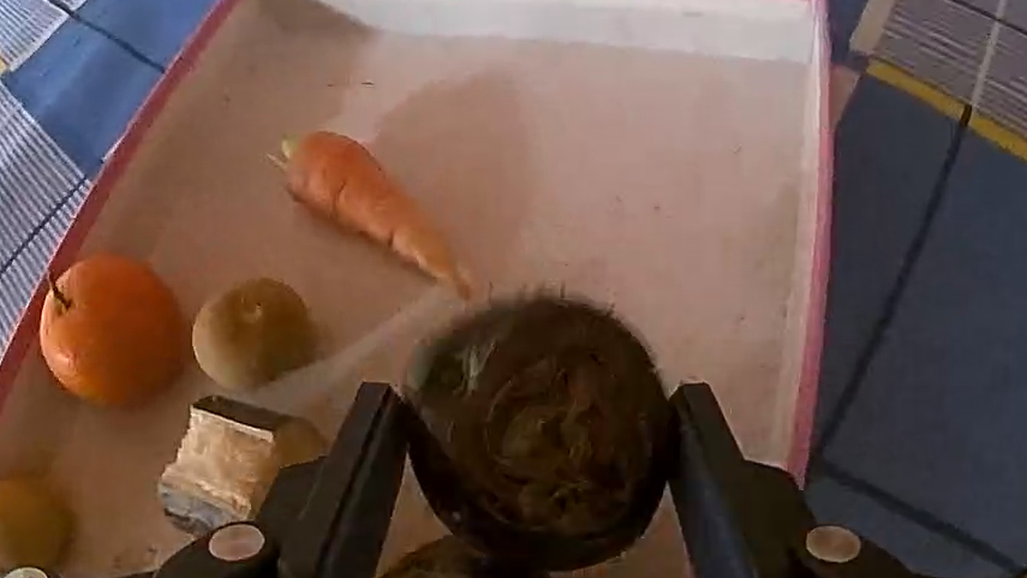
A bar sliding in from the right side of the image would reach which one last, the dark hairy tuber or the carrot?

The carrot.

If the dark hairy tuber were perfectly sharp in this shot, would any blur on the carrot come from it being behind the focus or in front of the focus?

Behind the focus.

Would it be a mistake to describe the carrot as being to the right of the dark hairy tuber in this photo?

Yes.

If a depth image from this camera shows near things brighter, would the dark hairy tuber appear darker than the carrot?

No.

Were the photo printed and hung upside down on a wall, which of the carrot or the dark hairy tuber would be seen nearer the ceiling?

The dark hairy tuber.

